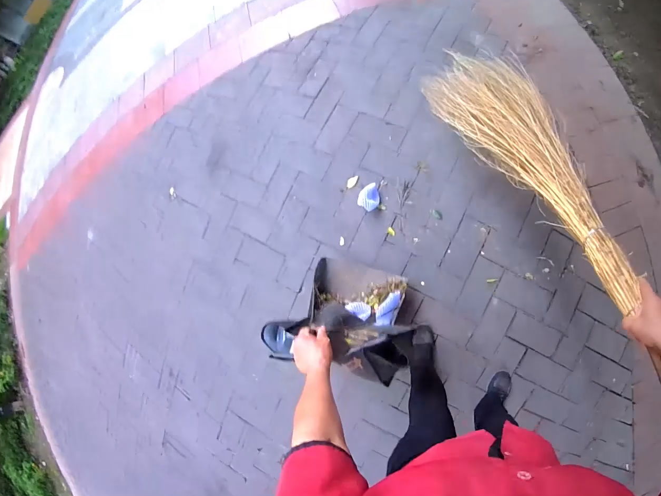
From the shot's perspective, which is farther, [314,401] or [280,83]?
[280,83]

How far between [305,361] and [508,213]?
0.996 meters

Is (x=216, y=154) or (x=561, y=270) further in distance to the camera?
(x=216, y=154)

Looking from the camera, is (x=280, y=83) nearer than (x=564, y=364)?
No

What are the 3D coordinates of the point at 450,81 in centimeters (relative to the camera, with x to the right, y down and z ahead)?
(39.5, -58.7, 96.2)

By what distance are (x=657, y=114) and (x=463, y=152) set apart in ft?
3.826

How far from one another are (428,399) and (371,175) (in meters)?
0.895

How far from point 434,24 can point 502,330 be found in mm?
1476

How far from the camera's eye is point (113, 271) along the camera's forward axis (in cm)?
185.5

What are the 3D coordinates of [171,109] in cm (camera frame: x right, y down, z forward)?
(-103.7, -89.6, 176.6)

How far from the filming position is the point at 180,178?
5.429 ft

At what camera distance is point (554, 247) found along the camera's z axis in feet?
3.499

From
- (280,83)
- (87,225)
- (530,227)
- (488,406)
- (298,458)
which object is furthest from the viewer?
(87,225)

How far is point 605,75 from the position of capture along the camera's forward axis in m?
0.983

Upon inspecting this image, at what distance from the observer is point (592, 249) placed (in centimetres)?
44.8

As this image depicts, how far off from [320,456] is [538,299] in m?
1.122

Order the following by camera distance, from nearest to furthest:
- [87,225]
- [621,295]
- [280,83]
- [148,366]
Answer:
[621,295], [280,83], [148,366], [87,225]

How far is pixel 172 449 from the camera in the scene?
5.167 ft

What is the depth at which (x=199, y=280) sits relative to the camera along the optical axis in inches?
62.35

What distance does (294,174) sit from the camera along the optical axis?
1429 mm

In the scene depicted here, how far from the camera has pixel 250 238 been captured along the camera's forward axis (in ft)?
4.775

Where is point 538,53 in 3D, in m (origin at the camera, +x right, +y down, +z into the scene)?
(0.986, -1.014, 1.148)

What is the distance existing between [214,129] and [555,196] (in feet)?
5.317
